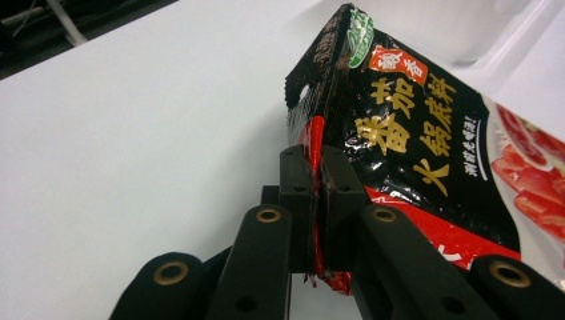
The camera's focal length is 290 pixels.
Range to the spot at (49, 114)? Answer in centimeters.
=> 24.5 cm, roughly.
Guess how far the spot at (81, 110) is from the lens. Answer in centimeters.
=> Approximately 24.6 cm.
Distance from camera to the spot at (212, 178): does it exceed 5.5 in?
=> yes
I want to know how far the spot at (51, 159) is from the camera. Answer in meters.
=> 0.217 m or so.
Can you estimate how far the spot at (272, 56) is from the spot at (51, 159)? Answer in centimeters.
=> About 20.2 cm apart.
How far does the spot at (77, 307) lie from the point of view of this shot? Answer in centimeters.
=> Looks like 15.8 cm.
